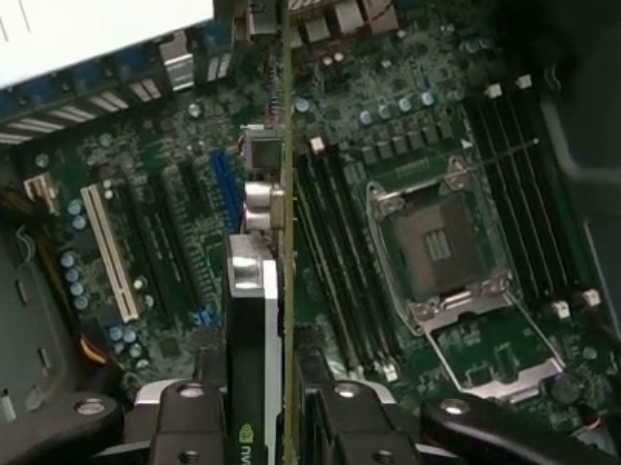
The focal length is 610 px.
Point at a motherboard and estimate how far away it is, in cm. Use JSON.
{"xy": [447, 282], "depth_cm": 38.6}
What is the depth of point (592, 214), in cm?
37.5
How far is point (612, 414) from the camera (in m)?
0.396
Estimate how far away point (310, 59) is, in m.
0.383
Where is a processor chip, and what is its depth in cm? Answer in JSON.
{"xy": [436, 237], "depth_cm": 38.7}
